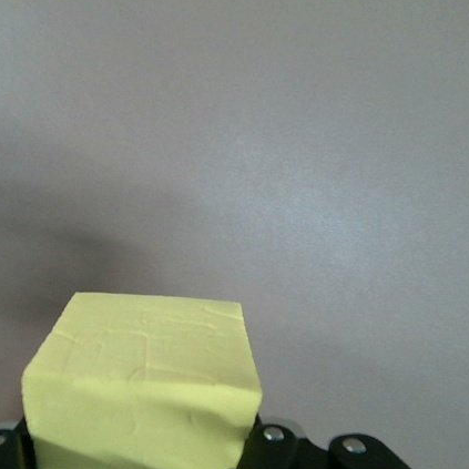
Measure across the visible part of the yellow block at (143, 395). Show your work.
Real size ≈ 6.2 cm
Edges: (23, 395), (261, 395)
Size in pixels = 261 - 23 = 238 px
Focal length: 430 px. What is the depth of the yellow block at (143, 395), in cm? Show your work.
Distance from the camera = focal length × real size / size in pixels = 430 × 6.2 / 238 = 11.2 cm
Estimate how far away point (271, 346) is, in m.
0.308
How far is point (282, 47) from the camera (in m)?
0.285
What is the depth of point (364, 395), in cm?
31.1
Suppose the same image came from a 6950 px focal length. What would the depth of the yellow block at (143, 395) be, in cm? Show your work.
Distance from the camera = focal length × real size / size in pixels = 6950 × 6.2 / 238 = 181.1 cm
